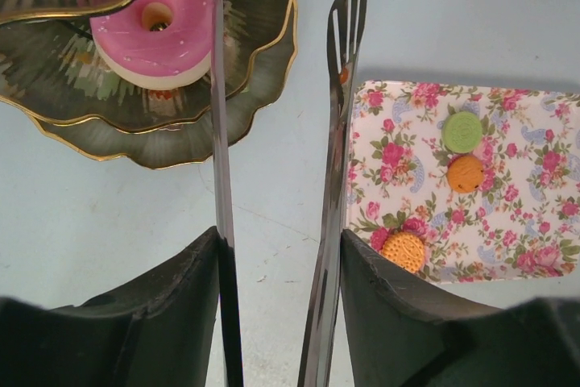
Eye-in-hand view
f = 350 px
Using screen coordinates where y increases downward, is the dy needed to move a cursor from the orange macaron at (x=466, y=172) to the pink donut cake at (x=155, y=37) positive or negative? -> negative
After a quarter turn to the left, which edge would the orange biscuit at (x=402, y=251) be closer to, the bottom or top? -> top
Suppose we store range-from-camera for the pink donut cake at (x=155, y=37) and the green macaron at (x=461, y=131). Which gets the maximum of the two ranges, the green macaron at (x=461, y=131) or the pink donut cake at (x=155, y=37)? -> the green macaron
If a hand at the photo's centre retreats from the orange macaron at (x=466, y=172), does it go left or right? -> left
Pushing the flowered tray at (x=507, y=201) rightward: does that bring it nearer the image centre? -> no
Is the list [the orange biscuit at (x=402, y=251), the pink donut cake at (x=155, y=37)] already sorted by image x from largest to smallest, with x growing rightward? -> yes
